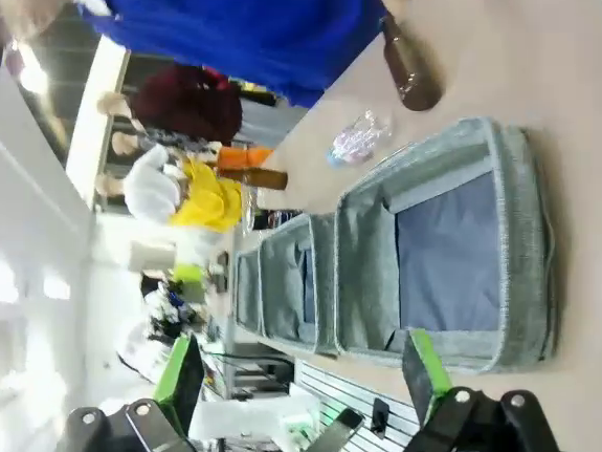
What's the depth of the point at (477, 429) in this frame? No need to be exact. around 9 cm
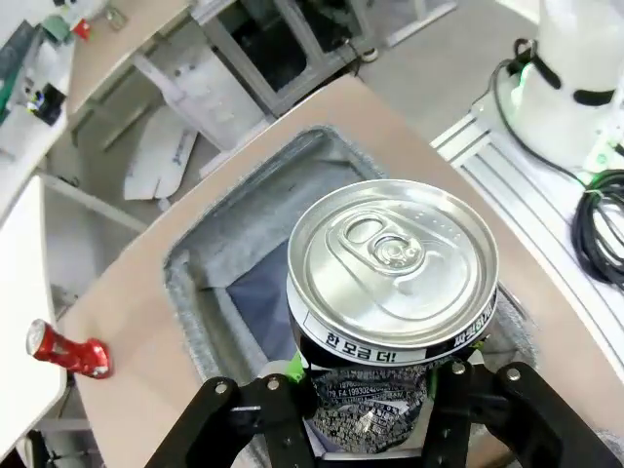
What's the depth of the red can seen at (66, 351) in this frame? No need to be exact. around 36 cm
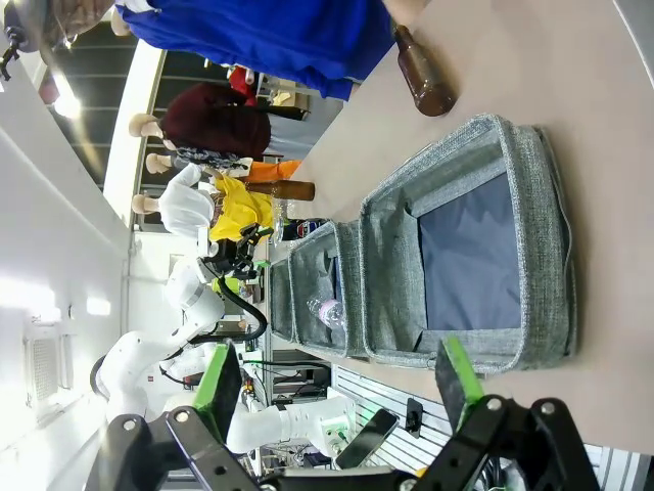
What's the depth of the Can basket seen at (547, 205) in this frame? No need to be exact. around 26 cm
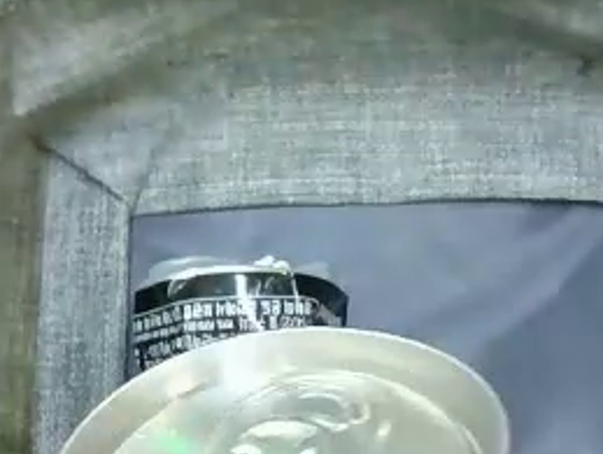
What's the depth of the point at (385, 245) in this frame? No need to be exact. around 25 cm
